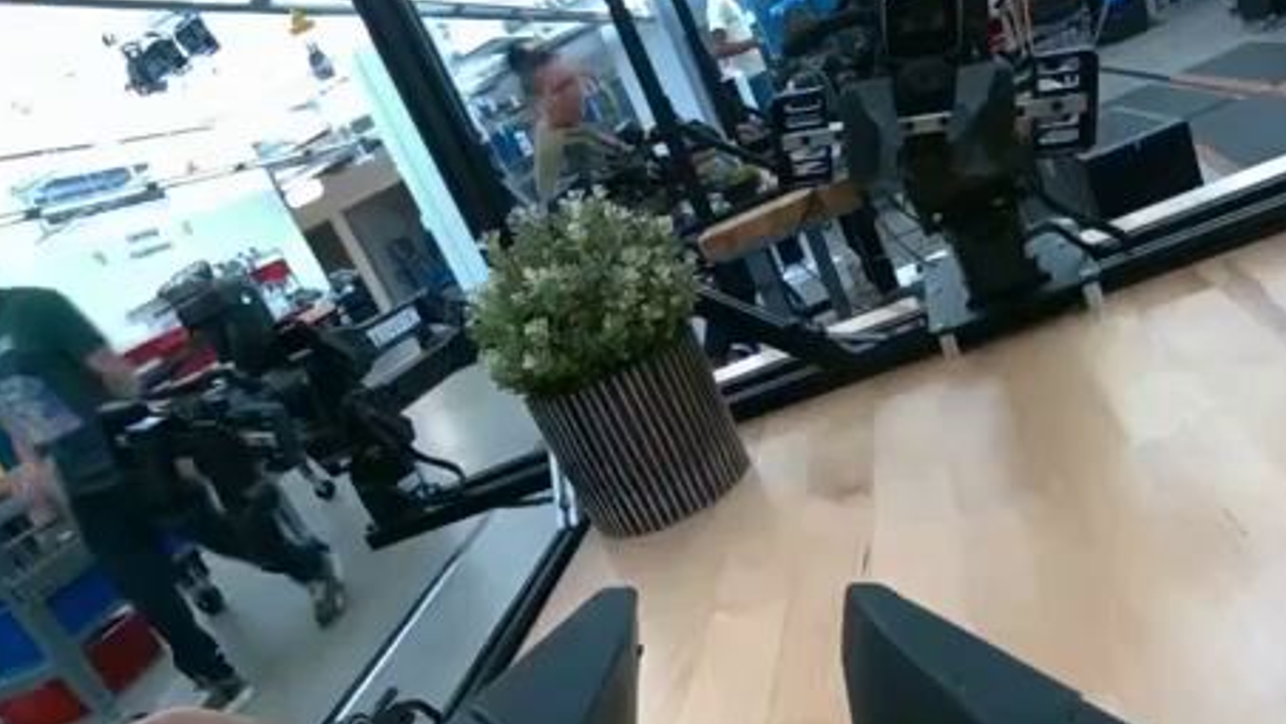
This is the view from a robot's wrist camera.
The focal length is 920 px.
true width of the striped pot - 0.117 m
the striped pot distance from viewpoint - 0.604 m
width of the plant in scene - 0.152 m
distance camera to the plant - 0.576 m
